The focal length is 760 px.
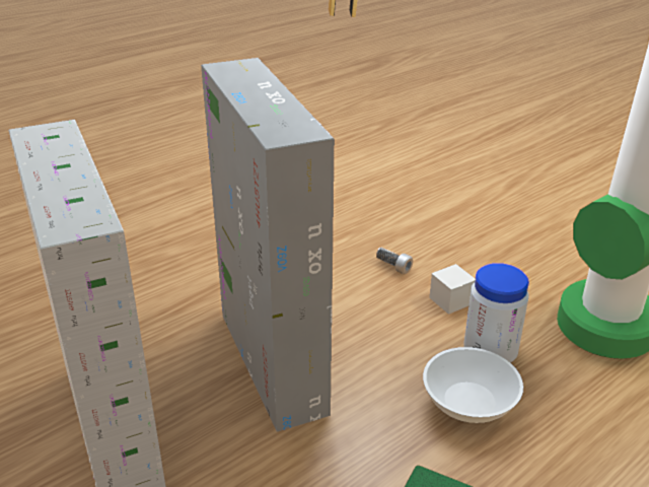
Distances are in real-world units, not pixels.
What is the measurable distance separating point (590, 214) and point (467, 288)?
6.98 inches

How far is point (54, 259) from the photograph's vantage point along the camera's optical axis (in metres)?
0.52

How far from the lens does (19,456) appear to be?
0.73 m

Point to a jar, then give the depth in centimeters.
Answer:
[497, 309], 77.9 centimeters

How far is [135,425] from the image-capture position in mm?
625

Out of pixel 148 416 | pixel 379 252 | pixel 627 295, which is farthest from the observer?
pixel 379 252

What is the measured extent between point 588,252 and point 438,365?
203 millimetres

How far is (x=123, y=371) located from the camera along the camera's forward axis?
1.943 feet

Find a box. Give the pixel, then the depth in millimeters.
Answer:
(273, 234), 624 millimeters

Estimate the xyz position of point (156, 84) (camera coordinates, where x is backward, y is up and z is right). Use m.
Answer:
(-1.499, 0.309, -0.326)

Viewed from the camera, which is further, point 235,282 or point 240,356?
point 240,356

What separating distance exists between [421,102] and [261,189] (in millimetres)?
885

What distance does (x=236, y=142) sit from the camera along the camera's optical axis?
0.66 m

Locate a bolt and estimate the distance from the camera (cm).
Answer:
(395, 260), 97.0 cm

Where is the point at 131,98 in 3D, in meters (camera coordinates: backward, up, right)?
(-1.438, 0.269, -0.359)

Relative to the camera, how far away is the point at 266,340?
71.0 centimetres

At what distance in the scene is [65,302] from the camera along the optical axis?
21.28 inches

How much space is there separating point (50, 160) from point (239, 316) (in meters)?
0.27

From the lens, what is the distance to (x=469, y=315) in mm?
817

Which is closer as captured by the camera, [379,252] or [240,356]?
[240,356]
